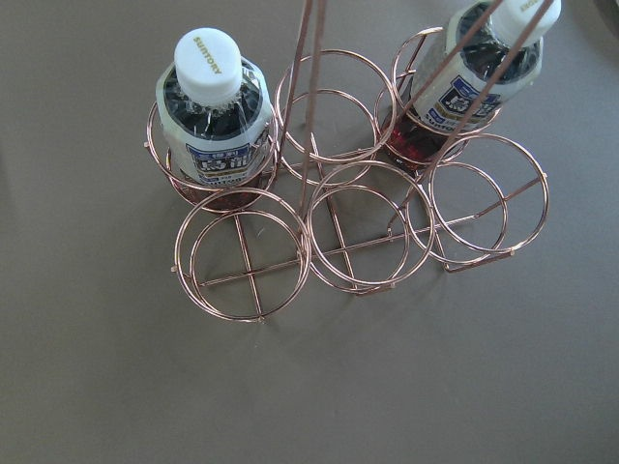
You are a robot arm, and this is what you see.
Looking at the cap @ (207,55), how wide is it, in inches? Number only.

1.1

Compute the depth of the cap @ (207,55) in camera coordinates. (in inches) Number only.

8.0

